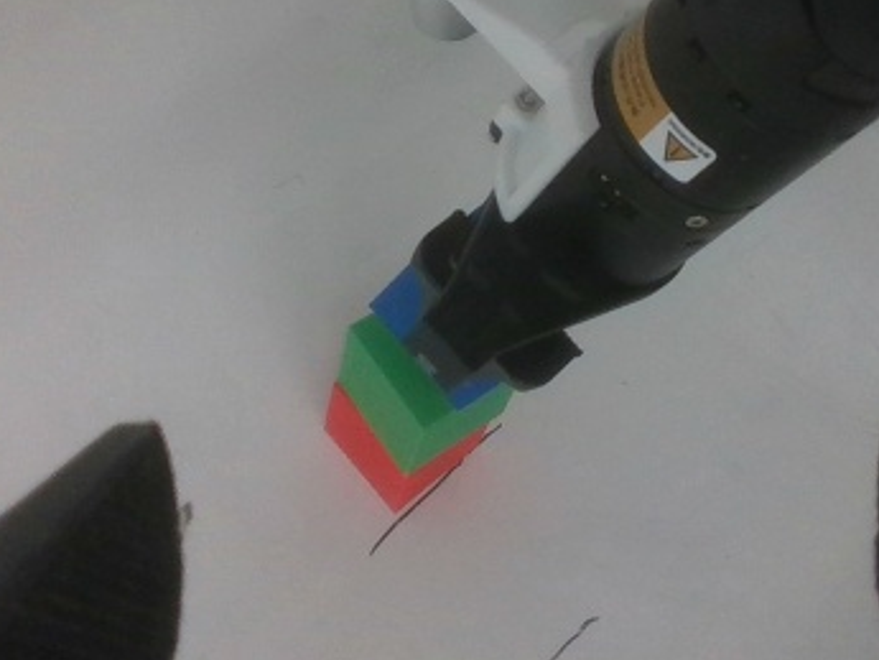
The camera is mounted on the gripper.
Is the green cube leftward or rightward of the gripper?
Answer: left
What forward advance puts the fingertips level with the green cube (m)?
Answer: 0.272
